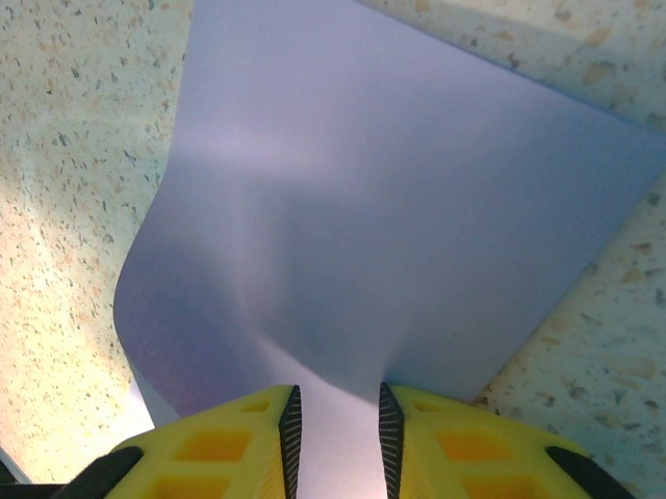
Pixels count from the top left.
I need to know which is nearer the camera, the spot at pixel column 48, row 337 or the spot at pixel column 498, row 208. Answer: the spot at pixel column 498, row 208
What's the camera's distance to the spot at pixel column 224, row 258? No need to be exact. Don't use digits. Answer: eleven centimetres
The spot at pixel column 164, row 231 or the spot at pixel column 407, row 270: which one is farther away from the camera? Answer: the spot at pixel column 164, row 231
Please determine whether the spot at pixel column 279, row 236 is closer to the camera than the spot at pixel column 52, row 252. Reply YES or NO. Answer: YES
